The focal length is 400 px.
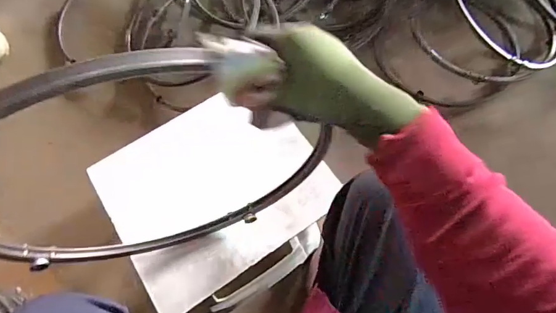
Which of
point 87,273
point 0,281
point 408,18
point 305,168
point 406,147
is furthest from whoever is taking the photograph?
point 408,18

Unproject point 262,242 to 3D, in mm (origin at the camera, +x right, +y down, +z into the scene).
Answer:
(-22, 132, 627)

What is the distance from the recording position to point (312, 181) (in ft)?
2.164

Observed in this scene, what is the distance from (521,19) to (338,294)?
103.6 cm

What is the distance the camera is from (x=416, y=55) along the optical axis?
1073mm

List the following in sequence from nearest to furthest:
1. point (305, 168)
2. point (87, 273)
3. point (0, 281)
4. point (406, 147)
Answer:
point (406, 147), point (305, 168), point (0, 281), point (87, 273)

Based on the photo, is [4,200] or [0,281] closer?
[0,281]

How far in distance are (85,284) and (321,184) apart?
0.568 meters

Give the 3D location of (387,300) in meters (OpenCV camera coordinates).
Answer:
(0.123, 0.159, 0.450)

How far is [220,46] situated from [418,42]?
91.2 centimetres

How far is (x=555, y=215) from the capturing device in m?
1.254

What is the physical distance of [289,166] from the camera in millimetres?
662

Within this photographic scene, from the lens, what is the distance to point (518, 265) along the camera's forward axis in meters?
0.246

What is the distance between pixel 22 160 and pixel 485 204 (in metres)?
1.035

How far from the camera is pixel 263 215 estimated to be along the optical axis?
64.8 centimetres

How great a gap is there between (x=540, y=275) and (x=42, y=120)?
106.2 centimetres

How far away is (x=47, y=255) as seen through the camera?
50.9cm

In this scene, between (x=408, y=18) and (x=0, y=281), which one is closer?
(x=0, y=281)

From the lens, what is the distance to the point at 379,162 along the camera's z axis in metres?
0.292

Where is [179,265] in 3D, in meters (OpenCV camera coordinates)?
(-0.141, 0.157, 0.595)

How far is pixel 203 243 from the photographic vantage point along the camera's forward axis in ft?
1.977

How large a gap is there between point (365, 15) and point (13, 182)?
991 mm

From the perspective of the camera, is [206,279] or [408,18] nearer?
[206,279]
